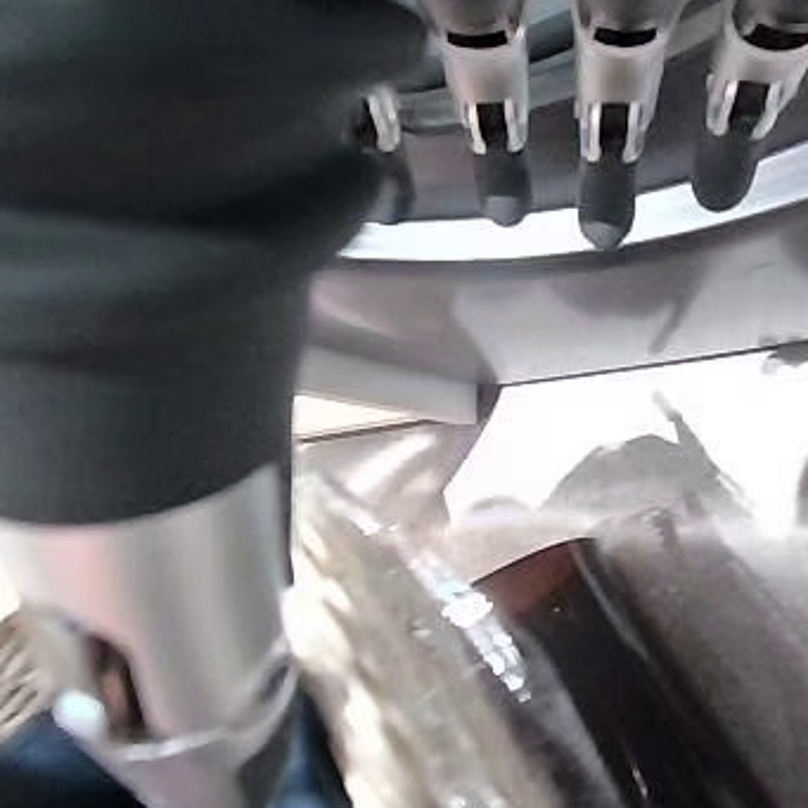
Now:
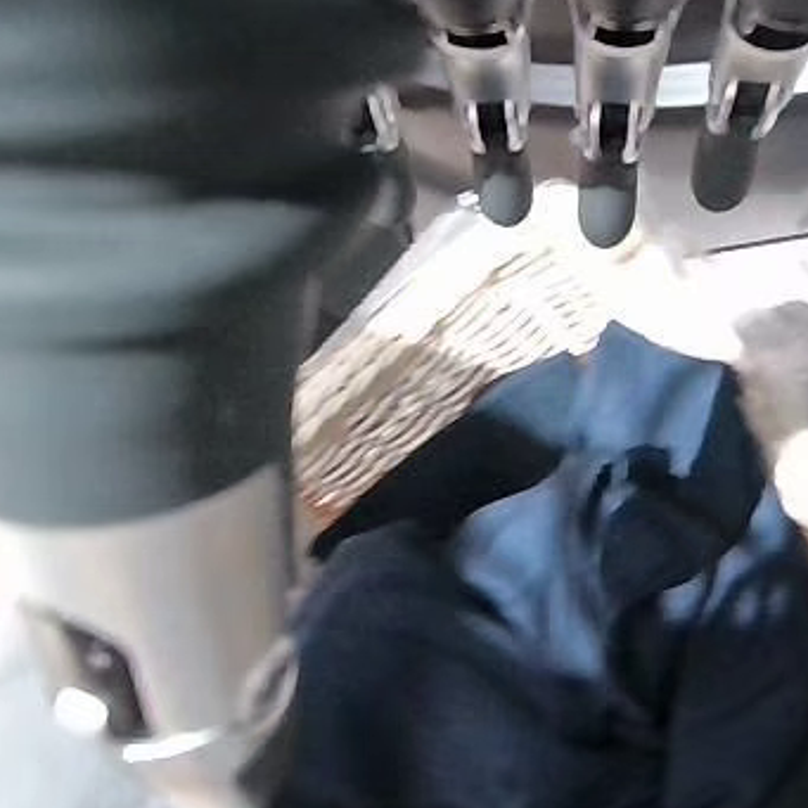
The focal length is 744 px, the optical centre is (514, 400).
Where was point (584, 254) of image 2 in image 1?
hidden
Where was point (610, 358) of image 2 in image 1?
hidden
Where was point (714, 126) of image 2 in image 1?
on the gripper
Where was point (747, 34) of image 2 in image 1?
on the gripper
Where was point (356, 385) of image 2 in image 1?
[10, 609]
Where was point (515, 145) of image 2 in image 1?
on the gripper
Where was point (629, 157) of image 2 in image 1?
on the gripper
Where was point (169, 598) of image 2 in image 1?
on the gripper
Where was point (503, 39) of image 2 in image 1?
on the gripper
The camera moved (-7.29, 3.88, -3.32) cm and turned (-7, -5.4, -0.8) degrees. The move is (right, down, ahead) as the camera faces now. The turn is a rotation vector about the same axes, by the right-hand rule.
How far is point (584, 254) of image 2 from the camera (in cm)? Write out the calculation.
Match in image 1: hidden, so can't triangulate
Estimated depth ≈ 24.5 cm
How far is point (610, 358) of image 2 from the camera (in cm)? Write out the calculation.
Match in image 1: hidden, so can't triangulate
Estimated depth ≈ 20.8 cm
